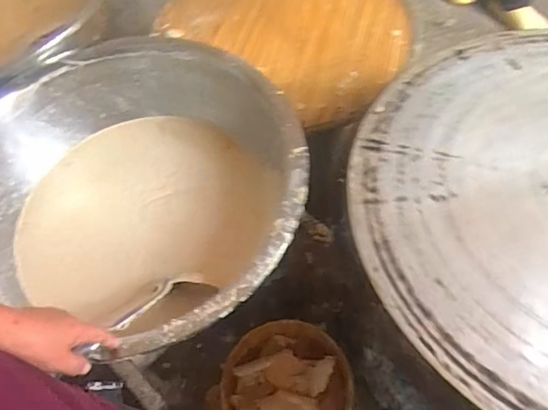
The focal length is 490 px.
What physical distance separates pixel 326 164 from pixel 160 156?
316 mm

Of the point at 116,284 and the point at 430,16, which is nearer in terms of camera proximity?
the point at 116,284

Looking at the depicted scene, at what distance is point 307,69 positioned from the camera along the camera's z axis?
1.036 meters

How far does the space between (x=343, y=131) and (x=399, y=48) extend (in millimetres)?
245

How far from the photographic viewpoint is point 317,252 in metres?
1.340

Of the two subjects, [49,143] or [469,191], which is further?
[49,143]

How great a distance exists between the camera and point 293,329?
1061 mm

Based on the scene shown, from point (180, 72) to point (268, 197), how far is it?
0.942ft

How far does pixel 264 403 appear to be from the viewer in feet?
3.284

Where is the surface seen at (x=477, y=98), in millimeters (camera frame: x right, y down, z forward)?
(292, -153, 709)

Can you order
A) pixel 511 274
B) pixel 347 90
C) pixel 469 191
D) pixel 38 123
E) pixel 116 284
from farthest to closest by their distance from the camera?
pixel 347 90 > pixel 38 123 > pixel 116 284 > pixel 469 191 > pixel 511 274

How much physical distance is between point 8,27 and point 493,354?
3.384 ft

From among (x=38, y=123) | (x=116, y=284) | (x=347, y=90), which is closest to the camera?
(x=116, y=284)

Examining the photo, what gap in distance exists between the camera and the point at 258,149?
2.991ft

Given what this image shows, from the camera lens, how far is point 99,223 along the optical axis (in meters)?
0.858

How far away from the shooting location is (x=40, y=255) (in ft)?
2.721

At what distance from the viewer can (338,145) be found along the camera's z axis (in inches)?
37.58

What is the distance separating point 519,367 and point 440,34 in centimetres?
158.6

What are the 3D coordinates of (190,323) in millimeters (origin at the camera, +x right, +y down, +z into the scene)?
(-103, 147, 612)

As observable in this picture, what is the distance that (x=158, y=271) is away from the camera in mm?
797

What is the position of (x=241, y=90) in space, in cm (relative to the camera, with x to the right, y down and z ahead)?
(-5.9, -20.6, 87.4)

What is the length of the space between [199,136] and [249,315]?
585 mm

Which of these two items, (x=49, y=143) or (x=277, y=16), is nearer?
(x=49, y=143)
